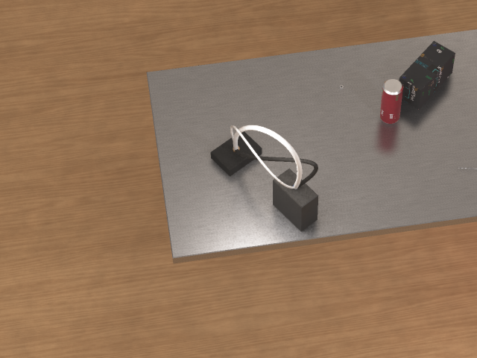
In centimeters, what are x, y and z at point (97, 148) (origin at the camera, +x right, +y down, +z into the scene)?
(-45.9, -10.0, 453.4)

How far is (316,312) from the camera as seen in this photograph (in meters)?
4.171

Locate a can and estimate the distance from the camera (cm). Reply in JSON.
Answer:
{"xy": [391, 101], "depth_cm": 363.9}

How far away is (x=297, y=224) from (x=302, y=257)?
2.508ft

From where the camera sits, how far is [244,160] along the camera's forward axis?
3638mm

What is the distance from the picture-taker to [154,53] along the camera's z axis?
4754 millimetres

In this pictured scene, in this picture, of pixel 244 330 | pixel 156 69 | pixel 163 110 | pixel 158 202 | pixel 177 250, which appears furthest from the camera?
pixel 156 69

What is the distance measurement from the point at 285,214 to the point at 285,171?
0.396ft

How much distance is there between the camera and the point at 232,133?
3560mm

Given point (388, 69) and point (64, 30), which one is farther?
point (64, 30)

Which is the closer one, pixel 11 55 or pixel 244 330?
pixel 244 330

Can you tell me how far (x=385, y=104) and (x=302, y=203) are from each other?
0.400 metres

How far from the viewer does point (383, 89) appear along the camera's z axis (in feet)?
11.905

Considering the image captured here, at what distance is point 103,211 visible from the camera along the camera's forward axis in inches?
172.99

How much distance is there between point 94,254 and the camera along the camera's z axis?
430.4 centimetres

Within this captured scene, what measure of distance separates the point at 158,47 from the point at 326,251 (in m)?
0.988

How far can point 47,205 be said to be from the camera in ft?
14.475

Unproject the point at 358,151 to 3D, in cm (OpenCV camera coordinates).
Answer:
(31.5, -7.2, 367.7)
